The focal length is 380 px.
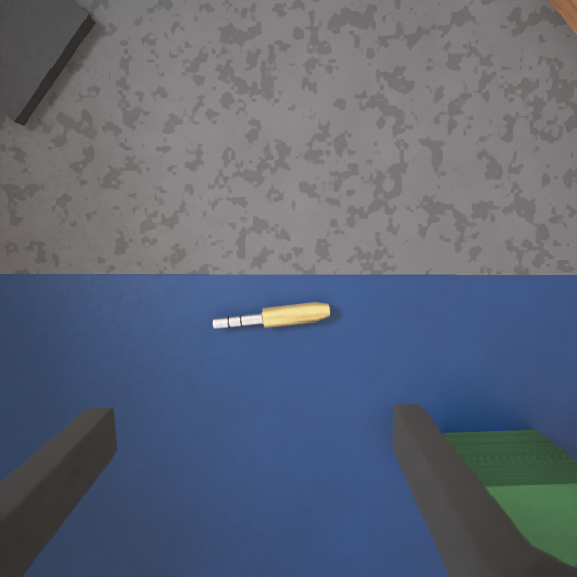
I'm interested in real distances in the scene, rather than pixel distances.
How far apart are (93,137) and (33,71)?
4.2 centimetres

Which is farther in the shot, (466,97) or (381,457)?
(381,457)

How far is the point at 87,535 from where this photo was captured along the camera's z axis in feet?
0.813

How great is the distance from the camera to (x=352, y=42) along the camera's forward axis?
0.686 ft

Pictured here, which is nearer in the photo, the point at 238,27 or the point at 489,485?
the point at 489,485

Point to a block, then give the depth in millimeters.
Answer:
(528, 484), 184 millimeters

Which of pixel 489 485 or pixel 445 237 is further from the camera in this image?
pixel 445 237

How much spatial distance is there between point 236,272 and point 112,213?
0.079 m

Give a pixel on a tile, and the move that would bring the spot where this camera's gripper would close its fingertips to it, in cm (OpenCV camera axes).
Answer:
[36,49], offset (-12.5, -16.7, 9.8)

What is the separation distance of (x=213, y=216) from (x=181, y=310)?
0.059 m

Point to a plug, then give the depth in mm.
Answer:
(277, 315), 217 mm

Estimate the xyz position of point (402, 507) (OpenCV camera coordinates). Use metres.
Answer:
(0.073, 0.140, 0.243)

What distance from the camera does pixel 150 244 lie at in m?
0.224

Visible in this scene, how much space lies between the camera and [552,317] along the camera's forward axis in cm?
22.7

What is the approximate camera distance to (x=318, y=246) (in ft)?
0.731

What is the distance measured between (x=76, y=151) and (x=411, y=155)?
19.1 cm

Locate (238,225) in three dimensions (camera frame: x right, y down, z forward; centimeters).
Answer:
(-2.9, -3.7, 22.2)

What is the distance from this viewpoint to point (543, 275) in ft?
0.734

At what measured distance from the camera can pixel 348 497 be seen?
242 millimetres

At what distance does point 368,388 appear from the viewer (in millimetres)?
234
